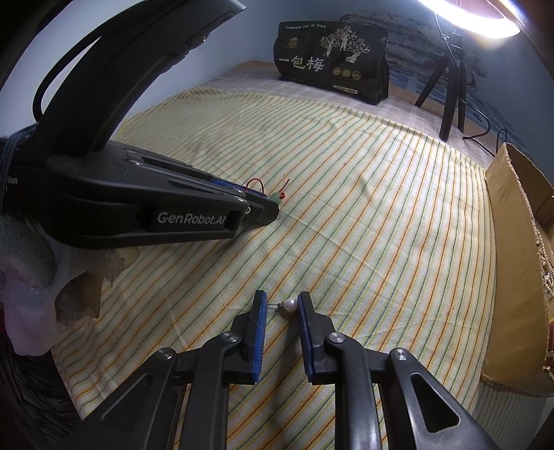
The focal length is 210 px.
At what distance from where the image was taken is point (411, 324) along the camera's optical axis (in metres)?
0.107

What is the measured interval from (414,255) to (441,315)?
4.9 centimetres

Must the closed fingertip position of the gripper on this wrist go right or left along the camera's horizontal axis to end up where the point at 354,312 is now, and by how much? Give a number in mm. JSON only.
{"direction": "right", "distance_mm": 44}

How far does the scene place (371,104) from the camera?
281 millimetres

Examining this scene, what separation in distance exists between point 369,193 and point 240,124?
190 mm

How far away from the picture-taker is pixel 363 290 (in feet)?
0.403

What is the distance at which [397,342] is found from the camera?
0.337 ft

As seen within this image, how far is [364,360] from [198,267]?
122mm

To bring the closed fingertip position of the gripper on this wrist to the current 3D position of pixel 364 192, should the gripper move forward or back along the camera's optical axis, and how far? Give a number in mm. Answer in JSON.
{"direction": "forward", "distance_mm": 37}

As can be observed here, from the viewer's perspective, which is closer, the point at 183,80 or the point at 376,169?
the point at 376,169

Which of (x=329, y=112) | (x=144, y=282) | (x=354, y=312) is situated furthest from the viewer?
(x=329, y=112)

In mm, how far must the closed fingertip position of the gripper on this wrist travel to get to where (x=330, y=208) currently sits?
78

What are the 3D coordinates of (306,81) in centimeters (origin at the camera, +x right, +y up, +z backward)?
(5.5, 31.4, -33.1)

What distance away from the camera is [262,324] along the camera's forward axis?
0.088 m

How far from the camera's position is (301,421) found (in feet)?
0.279

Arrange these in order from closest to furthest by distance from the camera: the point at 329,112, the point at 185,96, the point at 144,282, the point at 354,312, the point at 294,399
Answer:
1. the point at 294,399
2. the point at 354,312
3. the point at 144,282
4. the point at 329,112
5. the point at 185,96

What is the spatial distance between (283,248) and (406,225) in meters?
0.098

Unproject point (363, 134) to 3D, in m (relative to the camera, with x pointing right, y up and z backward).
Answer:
(0.100, 0.126, -0.216)

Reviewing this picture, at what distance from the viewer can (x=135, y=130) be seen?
29.4 centimetres

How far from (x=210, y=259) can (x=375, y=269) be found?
114 millimetres

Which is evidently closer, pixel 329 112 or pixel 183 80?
pixel 329 112

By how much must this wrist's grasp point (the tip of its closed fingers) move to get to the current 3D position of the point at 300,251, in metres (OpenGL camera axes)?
(0.013, 0.030, -0.013)

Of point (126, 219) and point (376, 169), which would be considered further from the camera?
point (376, 169)

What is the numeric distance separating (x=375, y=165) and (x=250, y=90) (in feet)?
0.970

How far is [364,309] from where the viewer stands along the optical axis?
117mm

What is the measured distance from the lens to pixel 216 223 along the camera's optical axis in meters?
0.079

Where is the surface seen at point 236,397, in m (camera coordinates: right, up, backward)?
(-0.024, -0.089, -0.096)
